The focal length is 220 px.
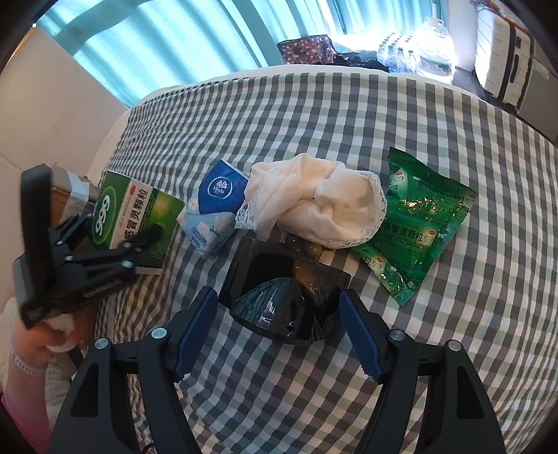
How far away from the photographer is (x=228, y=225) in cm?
17.7

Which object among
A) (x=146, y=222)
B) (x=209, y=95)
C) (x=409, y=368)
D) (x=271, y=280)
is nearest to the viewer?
(x=409, y=368)

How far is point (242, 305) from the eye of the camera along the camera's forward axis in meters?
0.113

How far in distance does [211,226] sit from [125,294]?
0.183 meters

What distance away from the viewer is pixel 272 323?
0.105 meters

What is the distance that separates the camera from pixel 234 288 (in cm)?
12.0

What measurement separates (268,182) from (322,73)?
166mm

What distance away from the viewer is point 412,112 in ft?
0.523

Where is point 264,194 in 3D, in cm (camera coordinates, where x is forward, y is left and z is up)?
(14.4, 0.9, 2.5)

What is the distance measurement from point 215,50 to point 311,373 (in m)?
0.938

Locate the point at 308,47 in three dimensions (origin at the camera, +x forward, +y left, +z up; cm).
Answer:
(80.1, -16.4, 94.9)

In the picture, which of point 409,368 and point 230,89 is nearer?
point 409,368

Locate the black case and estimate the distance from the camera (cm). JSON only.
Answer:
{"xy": [282, 297], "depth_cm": 11.0}

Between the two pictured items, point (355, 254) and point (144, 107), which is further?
point (144, 107)

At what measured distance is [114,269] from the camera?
121 mm

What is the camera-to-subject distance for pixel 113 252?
0.136 meters

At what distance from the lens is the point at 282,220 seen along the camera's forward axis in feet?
0.490

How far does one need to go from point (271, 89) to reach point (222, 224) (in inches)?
7.04
